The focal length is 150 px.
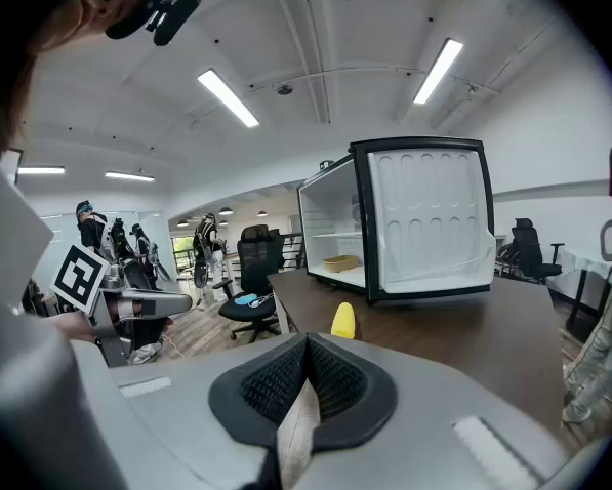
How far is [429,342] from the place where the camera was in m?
0.24

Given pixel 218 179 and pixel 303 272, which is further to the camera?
pixel 218 179

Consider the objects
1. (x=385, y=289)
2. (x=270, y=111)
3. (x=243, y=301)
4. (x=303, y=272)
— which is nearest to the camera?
(x=385, y=289)

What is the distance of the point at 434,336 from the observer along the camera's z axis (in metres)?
0.25

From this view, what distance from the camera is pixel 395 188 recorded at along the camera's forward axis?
382 millimetres

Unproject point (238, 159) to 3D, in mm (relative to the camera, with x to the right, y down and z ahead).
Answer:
(-1658, -2110, 3384)

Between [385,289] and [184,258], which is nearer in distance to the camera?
[385,289]

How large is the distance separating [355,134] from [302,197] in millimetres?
3549

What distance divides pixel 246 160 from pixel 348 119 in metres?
2.62

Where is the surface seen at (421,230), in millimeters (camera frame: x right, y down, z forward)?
(325, -44, 374)

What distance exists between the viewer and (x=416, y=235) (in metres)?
0.38

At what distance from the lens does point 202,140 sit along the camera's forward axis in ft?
10.38

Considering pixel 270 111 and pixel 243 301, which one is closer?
pixel 243 301

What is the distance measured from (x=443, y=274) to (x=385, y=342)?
0.27 metres

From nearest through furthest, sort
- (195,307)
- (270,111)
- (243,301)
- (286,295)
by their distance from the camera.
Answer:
1. (286,295)
2. (243,301)
3. (195,307)
4. (270,111)

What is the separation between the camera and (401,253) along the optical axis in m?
0.40

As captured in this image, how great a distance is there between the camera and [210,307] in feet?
7.88

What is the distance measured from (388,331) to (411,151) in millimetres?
493

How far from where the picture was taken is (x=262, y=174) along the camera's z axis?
3.43 metres

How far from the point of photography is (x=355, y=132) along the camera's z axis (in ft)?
10.28

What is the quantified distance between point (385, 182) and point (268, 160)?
366.8 cm

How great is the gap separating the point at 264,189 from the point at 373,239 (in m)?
3.67

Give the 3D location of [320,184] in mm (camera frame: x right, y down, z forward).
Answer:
(65, -279, 680)
